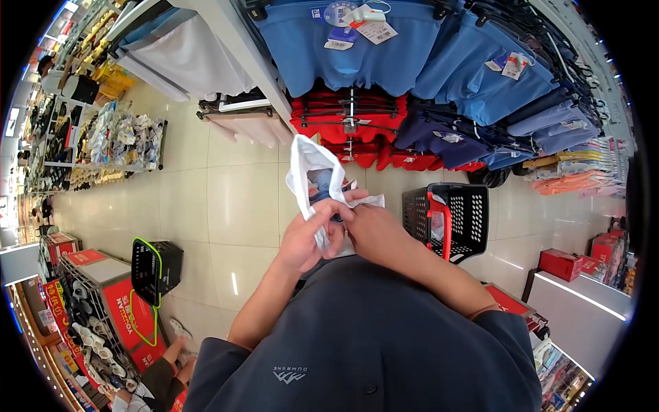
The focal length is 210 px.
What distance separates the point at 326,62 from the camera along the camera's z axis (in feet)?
1.105

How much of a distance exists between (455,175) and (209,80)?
1.547 meters

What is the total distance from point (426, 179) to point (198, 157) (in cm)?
169.7

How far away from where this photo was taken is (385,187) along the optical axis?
1350 millimetres

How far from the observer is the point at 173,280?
53.58 inches

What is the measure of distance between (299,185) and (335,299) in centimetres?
17.4

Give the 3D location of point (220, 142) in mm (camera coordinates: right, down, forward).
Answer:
(-766, -480, 1454)

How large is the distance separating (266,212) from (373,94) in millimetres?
1098

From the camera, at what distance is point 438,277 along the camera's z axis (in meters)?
0.255

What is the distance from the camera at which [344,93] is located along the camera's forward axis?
0.527 m

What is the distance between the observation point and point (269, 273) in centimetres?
32.1

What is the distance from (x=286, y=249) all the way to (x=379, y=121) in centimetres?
48.7

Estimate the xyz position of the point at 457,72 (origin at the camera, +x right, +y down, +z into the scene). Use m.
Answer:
(0.315, -0.301, 0.337)

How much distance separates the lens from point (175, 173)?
148.4cm

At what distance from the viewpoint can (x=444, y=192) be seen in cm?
128.1

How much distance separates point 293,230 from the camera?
0.297m

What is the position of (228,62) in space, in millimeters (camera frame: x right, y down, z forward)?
(-188, -292, 333)
